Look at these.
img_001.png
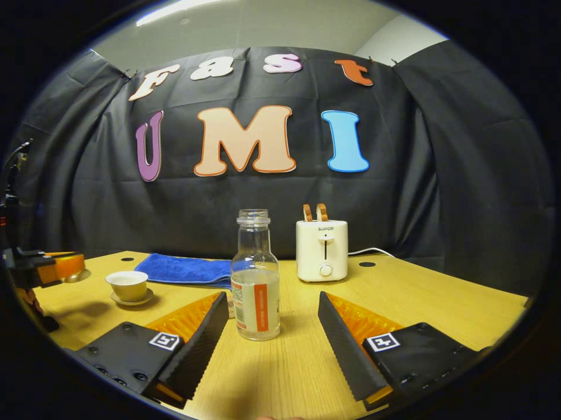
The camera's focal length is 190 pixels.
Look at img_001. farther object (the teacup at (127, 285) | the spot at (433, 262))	The spot at (433, 262).
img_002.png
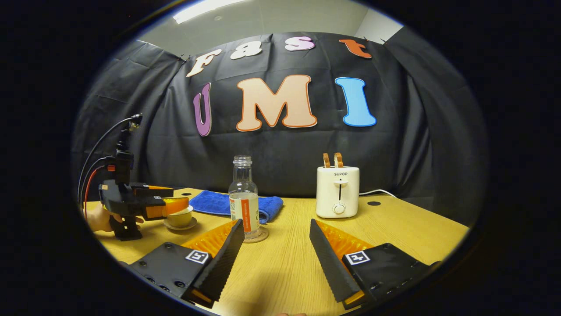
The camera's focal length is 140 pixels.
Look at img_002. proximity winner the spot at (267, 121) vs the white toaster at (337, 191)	The white toaster at (337, 191).
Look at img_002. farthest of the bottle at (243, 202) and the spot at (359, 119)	The spot at (359, 119).
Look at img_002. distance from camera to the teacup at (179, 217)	234mm.
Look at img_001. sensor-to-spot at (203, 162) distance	641mm.
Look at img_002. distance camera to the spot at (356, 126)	540mm.
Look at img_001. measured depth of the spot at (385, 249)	659mm.
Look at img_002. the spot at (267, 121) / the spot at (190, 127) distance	495mm.
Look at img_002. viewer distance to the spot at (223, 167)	700mm.
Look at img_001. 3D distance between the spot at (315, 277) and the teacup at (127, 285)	410mm.
